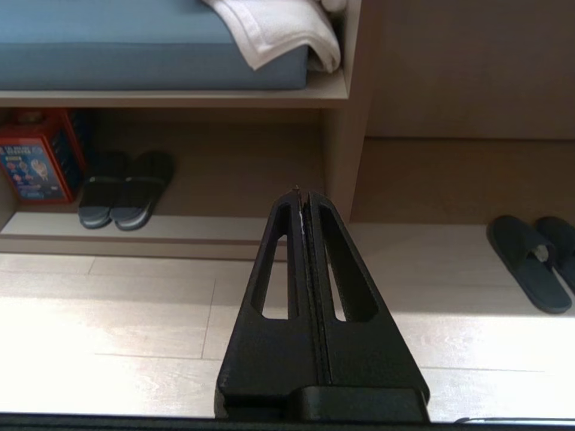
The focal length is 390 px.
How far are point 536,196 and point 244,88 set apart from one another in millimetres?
899

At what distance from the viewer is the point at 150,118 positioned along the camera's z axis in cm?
120.7

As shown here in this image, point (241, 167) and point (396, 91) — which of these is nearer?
point (241, 167)

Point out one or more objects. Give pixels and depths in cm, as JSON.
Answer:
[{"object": "slippers", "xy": [560, 264], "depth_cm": 92.2}]

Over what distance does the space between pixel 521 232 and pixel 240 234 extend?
67.4 centimetres

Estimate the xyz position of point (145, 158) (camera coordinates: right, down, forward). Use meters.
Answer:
(-0.387, -0.156, 1.047)

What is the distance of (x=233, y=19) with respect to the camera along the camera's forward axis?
0.612 meters

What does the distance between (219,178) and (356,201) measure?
37.7 cm

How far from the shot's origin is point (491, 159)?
1.215 meters

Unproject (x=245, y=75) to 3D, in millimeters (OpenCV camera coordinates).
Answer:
(-69, -232, 640)

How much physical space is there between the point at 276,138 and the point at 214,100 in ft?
1.746

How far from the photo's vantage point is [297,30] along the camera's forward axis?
1.973 feet

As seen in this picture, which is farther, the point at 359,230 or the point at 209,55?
the point at 359,230

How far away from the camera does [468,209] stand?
1.069 meters

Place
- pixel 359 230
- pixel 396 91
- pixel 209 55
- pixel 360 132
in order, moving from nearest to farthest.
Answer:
pixel 209 55, pixel 360 132, pixel 359 230, pixel 396 91

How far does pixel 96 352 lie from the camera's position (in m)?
0.765

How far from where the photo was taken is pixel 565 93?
3.870ft

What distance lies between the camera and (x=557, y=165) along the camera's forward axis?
1.195m
